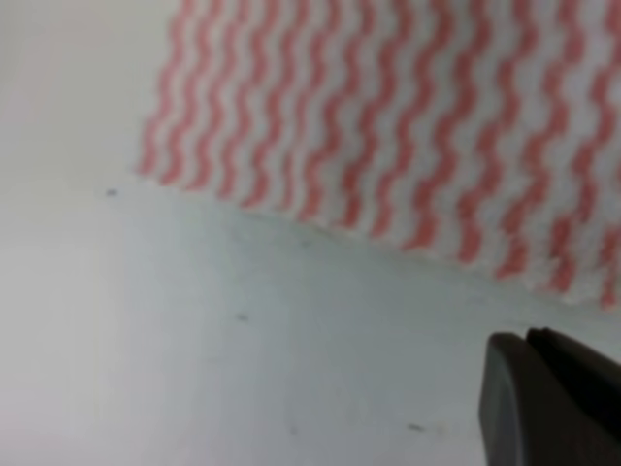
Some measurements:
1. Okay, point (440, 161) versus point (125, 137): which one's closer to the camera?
Point (440, 161).
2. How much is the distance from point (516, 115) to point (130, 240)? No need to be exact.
7 in.
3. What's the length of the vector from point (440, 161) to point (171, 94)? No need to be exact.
5 in.
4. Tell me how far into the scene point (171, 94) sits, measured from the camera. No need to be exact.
10 in.
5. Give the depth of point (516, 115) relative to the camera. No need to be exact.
7 in.
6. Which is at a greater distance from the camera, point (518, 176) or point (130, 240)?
Point (130, 240).
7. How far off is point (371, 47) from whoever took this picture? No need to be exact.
8 in.
